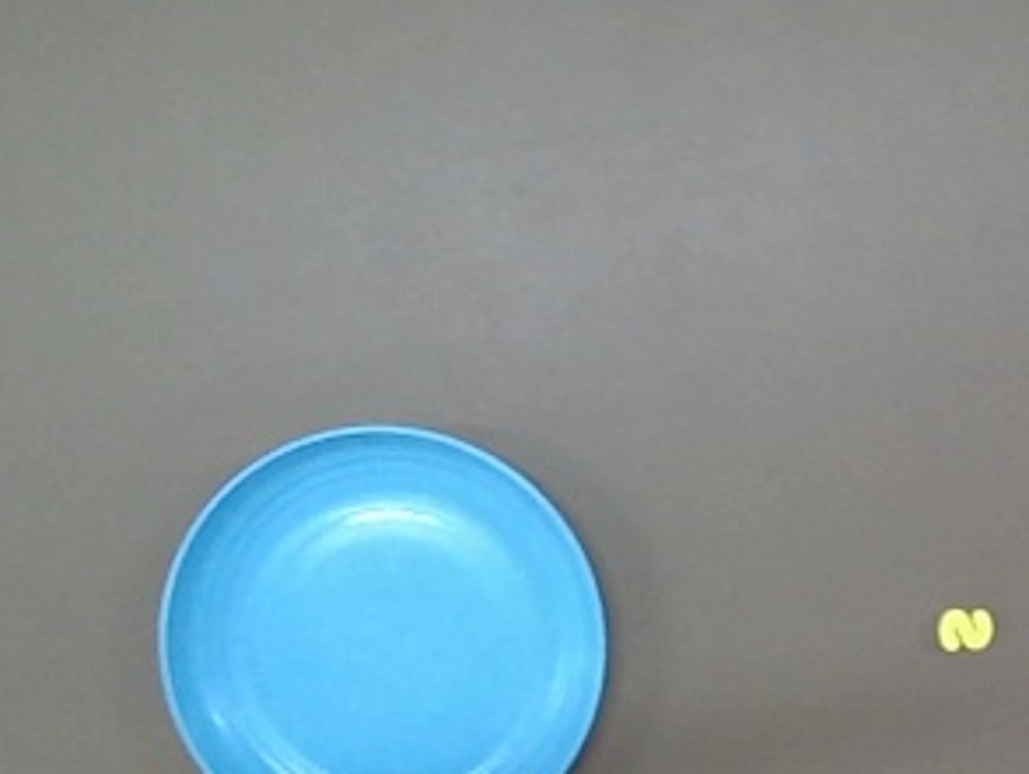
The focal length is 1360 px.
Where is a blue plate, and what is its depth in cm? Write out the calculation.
Pixel: (386, 628)
Endpoints: (162, 644), (603, 644)
Span in pixels = 603 − 162 = 441 px
True span ≈ 19.7 cm
Depth = focal length × true span ÷ span in pixels = 1360 × 19.7 ÷ 441 = 60.8 cm
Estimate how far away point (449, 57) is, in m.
0.60
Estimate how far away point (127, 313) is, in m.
0.61
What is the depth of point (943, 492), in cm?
63.6
